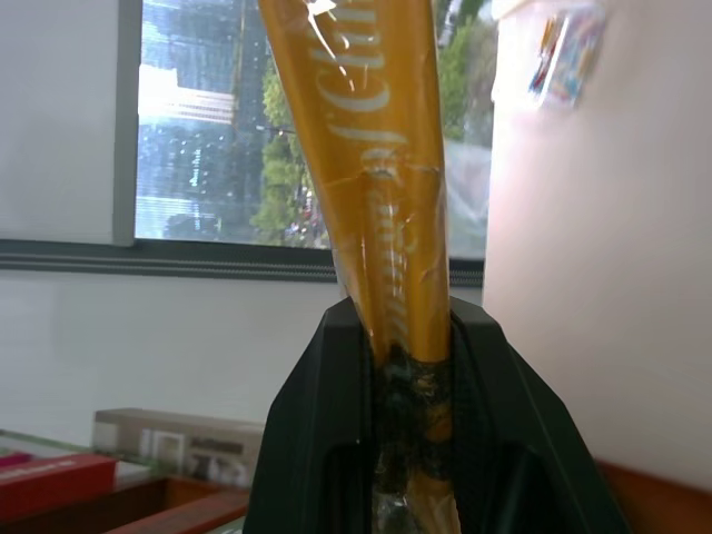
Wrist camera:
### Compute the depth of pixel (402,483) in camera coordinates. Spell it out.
eight centimetres

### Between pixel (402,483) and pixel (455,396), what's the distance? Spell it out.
two centimetres

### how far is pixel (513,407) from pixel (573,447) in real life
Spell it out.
one centimetre

